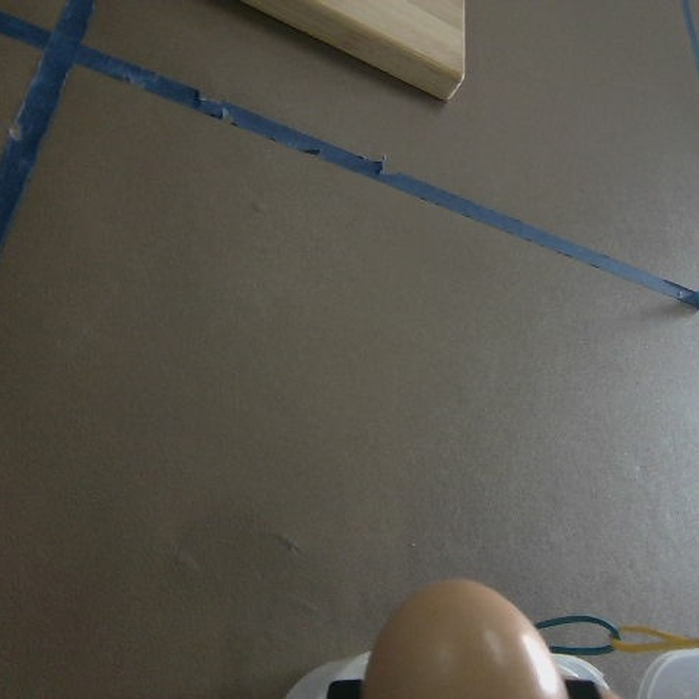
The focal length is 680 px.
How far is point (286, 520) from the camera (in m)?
0.219
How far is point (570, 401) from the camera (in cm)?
30.7
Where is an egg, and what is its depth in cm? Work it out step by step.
Location: (459, 641)
Edges: (377, 639), (540, 639)
Size in the image = 540 - 377 = 163 px
Real size ≈ 3.6 cm
Depth = focal length * real size / size in the image = 680 * 3.6 / 163 = 15.0 cm
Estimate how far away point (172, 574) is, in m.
0.196
